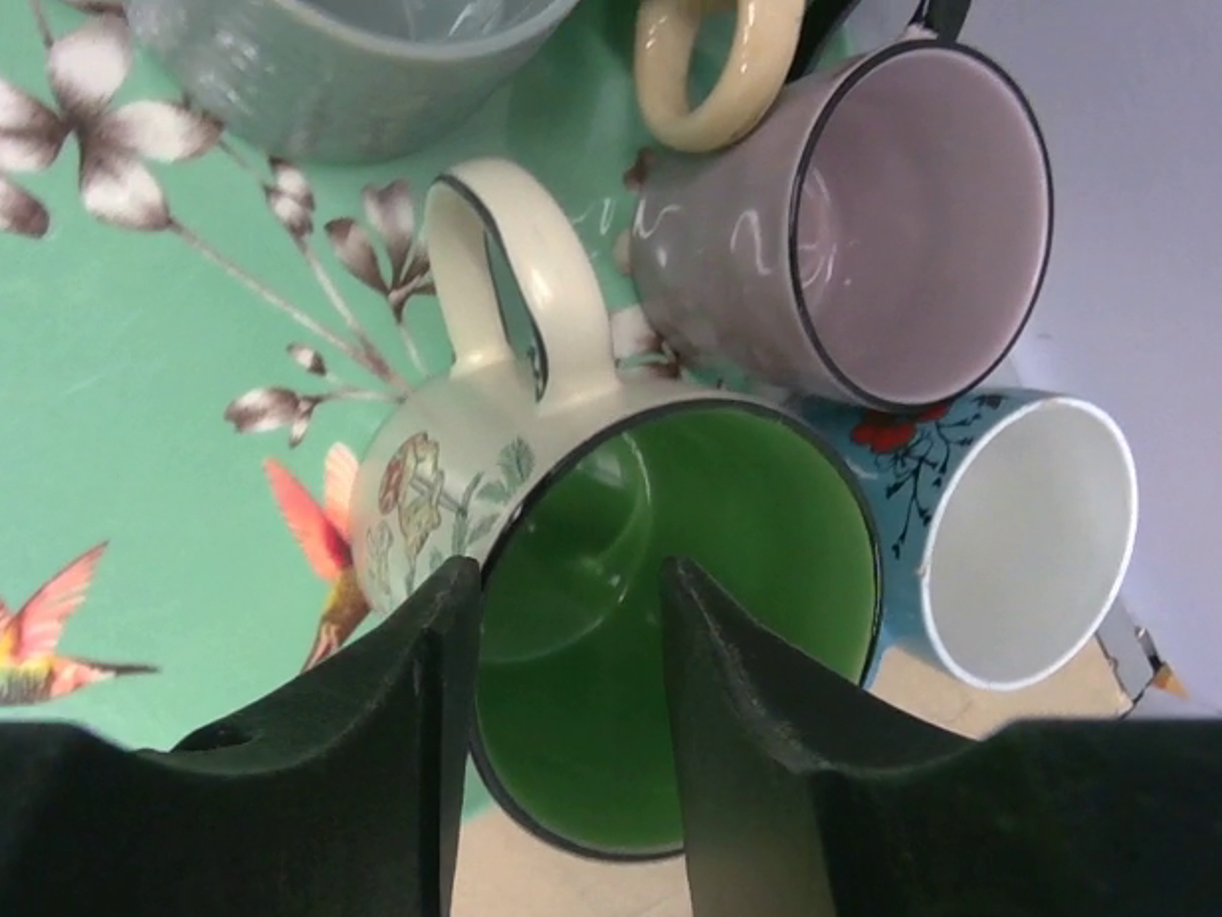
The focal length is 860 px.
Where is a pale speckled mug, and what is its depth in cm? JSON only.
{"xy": [840, 242], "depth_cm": 28.8}
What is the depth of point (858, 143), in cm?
24.7
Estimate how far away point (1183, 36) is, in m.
0.223
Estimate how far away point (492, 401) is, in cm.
18.5
